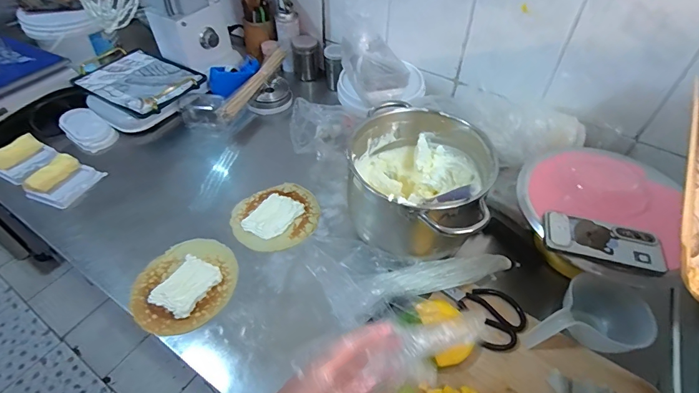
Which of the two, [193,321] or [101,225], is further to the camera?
[101,225]

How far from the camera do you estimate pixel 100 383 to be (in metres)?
1.288

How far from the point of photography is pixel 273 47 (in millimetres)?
1112

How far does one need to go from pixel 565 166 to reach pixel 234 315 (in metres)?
0.630

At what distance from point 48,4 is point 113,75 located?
0.866ft

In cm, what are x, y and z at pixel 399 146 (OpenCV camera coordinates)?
(9.4, -9.4, 73.0)

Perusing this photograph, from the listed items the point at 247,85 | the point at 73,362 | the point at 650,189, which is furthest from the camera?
the point at 73,362

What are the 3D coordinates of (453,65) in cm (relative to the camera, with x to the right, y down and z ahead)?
(24.7, -31.2, 91.8)

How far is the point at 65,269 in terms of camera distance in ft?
5.003

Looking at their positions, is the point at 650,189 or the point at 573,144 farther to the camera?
the point at 573,144

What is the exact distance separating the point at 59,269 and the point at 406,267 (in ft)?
5.112

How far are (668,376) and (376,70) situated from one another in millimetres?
721

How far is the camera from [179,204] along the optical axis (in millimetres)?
806

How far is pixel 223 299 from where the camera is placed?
667mm

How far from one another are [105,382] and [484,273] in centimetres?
132.2

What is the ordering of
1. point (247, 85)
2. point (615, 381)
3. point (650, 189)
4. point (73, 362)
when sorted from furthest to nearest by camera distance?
1. point (73, 362)
2. point (247, 85)
3. point (650, 189)
4. point (615, 381)

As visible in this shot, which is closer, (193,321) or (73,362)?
(193,321)

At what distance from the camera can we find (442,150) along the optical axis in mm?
715

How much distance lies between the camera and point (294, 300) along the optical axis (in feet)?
2.152

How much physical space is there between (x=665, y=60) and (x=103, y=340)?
5.750 feet

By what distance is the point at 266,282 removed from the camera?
0.685 m

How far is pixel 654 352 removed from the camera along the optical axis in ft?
2.074

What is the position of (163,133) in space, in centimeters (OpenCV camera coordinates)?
(-48.4, -16.3, 100.7)
